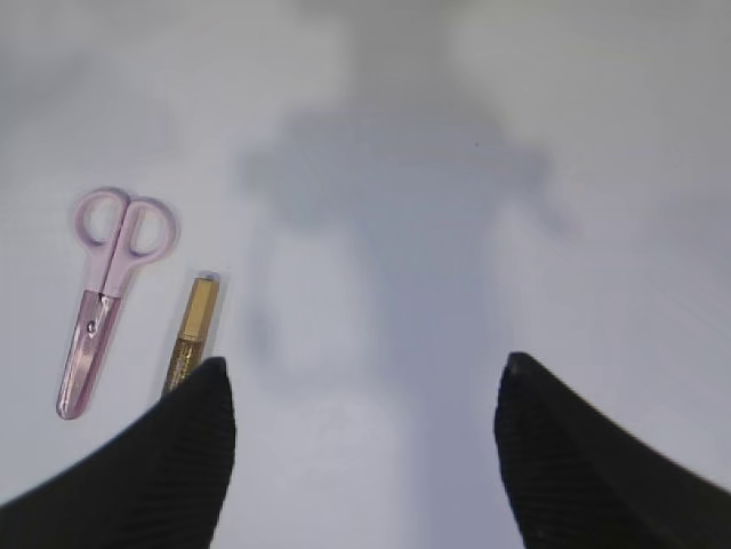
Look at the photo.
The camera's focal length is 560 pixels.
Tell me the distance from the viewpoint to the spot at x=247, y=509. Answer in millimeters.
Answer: 304 mm
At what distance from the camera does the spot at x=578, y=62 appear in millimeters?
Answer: 311 mm
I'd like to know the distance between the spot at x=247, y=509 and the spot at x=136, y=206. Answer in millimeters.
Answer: 173 mm
